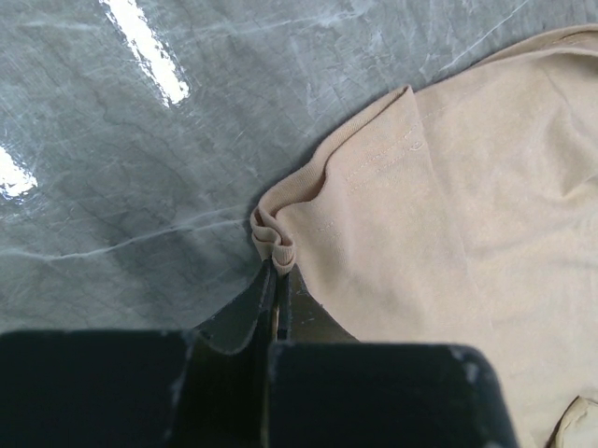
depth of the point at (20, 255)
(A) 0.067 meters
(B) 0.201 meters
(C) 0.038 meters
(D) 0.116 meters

D

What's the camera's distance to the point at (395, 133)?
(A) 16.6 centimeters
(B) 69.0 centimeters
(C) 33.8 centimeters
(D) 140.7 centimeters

A

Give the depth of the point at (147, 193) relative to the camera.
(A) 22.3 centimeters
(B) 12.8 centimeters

B

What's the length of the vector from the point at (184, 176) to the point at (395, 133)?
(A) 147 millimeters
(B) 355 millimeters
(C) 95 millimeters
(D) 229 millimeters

C

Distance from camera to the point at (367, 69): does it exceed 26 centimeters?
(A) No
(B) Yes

A

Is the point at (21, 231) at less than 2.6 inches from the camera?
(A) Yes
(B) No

B

